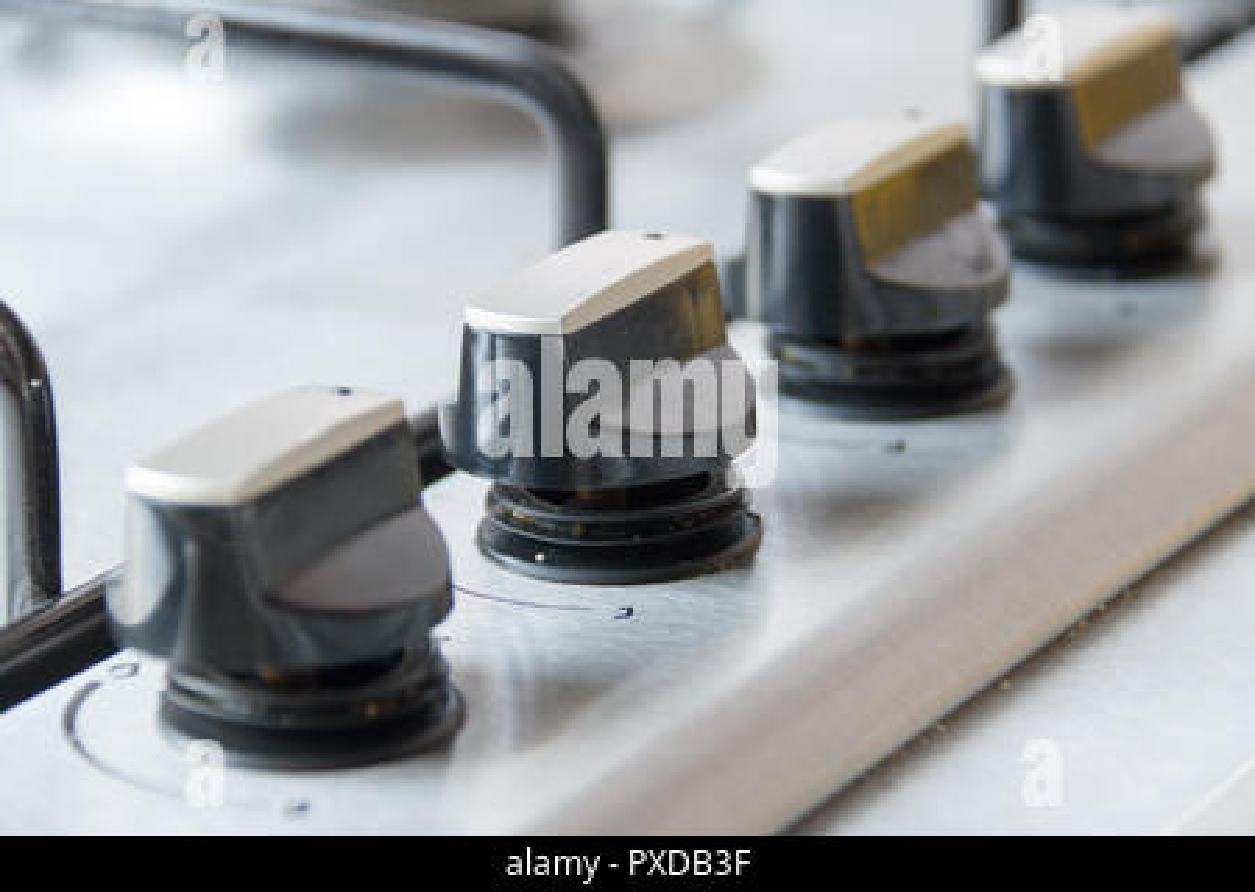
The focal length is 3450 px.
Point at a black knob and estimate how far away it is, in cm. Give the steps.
Location: (291, 583)
Opposite edges: (249, 405), (336, 762)
Apparent span = sqrt((336 - 249)^2 + (762 - 405)^2) = 367 px
True span ≈ 4.8 cm
Distance from the camera = focal length * true span / apparent span = 3450 * 4.8 / 367 = 45.1 cm
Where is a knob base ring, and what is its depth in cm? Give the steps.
Location: (319, 714)
Opposite edges: (163, 720), (461, 709)
Apparent span = sqrt((461 - 163)^2 + (720 - 709)^2) = 298 px
True span ≈ 3.9 cm
Distance from the camera = focal length * true span / apparent span = 3450 * 3.9 / 298 = 45.2 cm
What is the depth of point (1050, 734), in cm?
49.1
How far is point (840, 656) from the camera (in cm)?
49.2
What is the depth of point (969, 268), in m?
0.582
